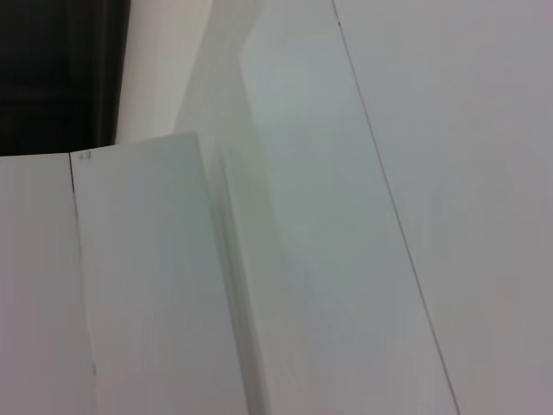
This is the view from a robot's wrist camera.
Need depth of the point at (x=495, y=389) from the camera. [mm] 544
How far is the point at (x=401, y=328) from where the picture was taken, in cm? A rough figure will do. 68
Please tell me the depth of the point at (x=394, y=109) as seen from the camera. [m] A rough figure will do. 0.66
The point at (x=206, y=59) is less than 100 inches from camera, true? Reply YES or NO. YES
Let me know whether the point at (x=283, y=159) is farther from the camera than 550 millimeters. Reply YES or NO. YES
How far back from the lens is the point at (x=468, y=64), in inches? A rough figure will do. 21
